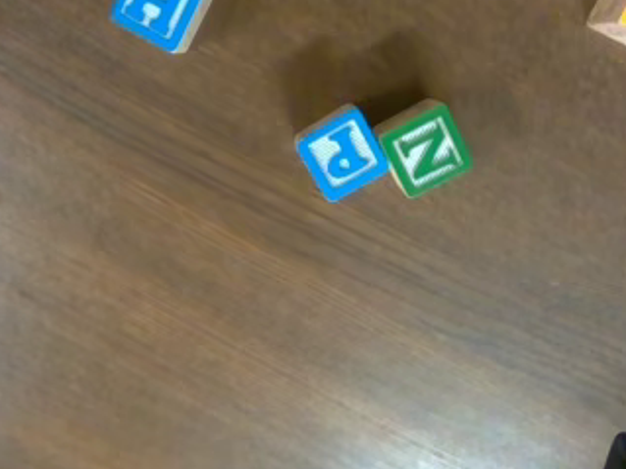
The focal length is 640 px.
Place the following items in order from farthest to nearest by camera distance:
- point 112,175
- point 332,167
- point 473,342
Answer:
point 473,342 → point 112,175 → point 332,167

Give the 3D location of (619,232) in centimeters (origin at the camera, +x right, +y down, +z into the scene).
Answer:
(14.3, 0.0, 31.7)

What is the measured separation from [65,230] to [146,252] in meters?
0.04

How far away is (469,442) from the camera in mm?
347

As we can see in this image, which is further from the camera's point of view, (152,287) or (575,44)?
(152,287)

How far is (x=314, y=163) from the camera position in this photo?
0.896 feet

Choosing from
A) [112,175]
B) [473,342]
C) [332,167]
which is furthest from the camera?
[473,342]

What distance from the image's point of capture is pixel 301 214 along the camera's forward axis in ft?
1.02

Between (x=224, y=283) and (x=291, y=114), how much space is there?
0.09 m

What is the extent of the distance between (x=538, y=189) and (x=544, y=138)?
0.02 m

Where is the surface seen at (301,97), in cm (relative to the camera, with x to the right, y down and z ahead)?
(-0.6, -6.2, 29.5)

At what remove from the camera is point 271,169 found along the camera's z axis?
0.997ft

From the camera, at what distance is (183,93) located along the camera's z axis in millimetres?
293

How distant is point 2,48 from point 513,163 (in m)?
0.24

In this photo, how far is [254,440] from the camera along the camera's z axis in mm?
344

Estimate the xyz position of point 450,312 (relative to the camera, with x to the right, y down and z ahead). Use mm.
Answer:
(67, 40, 326)

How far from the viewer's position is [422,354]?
33.2 centimetres

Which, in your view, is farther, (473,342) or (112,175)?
(473,342)

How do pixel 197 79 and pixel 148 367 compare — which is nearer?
pixel 197 79

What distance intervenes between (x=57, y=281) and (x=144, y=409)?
84mm

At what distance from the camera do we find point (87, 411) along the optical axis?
33.7 centimetres

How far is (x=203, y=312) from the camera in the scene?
322 mm

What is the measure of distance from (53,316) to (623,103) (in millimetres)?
292
